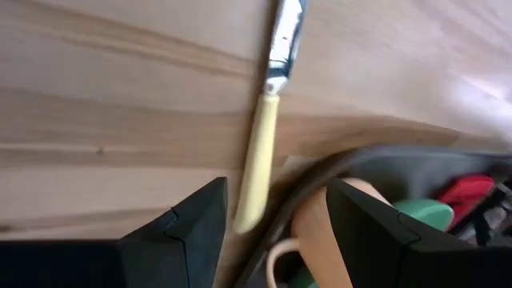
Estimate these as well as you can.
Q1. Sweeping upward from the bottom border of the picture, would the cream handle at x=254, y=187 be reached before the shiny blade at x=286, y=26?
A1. yes

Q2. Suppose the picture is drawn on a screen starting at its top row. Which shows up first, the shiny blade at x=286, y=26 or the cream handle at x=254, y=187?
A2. the shiny blade

